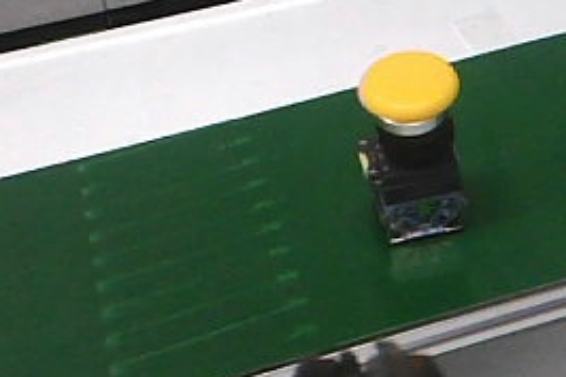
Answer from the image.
I'm curious how wide the yellow button near (407, 84) is.
Answer: ~3.7 centimeters.
